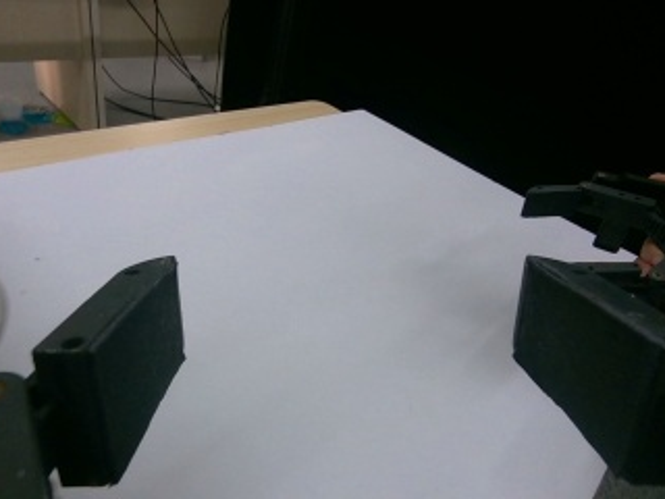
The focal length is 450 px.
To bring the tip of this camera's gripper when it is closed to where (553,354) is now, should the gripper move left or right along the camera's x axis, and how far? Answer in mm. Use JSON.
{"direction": "right", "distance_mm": 37}

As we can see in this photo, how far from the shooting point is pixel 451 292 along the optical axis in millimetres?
421

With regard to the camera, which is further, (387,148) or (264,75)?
(264,75)

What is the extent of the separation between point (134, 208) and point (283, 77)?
1.21 meters

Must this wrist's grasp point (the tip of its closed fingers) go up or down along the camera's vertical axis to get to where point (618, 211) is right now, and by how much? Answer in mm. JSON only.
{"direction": "up", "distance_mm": 35}

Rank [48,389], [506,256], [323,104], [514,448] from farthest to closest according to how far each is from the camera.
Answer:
[323,104], [506,256], [514,448], [48,389]

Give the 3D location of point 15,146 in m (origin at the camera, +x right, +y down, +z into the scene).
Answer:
(-0.329, -0.107, 0.451)

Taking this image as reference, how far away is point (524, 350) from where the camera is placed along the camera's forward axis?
0.316 ft

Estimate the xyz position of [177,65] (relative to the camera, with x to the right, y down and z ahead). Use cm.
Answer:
(-58.5, -69.4, 167.3)

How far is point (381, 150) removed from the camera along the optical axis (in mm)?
633

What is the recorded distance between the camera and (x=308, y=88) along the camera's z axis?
4.955 ft

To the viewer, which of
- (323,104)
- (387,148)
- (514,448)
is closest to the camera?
(514,448)

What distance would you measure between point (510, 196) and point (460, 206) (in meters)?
0.10

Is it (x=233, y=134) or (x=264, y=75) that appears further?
(x=264, y=75)

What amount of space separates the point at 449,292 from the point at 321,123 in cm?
34.8

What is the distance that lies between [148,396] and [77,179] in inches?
15.82

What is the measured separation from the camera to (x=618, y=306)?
0.08 m

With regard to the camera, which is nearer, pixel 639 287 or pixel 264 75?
pixel 639 287

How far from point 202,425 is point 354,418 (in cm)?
9.5

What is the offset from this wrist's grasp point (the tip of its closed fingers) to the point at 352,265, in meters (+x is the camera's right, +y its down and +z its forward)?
(0.013, 0.007, 0.302)

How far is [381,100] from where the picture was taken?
136.9 centimetres

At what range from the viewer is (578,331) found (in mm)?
82

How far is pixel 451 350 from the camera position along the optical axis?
362 millimetres

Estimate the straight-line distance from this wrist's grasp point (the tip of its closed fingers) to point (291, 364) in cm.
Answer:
21.3

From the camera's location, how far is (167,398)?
268mm

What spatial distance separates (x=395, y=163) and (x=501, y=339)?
30.3 centimetres

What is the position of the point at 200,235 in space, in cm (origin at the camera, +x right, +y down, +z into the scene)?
(-11.6, -1.2, 39.3)
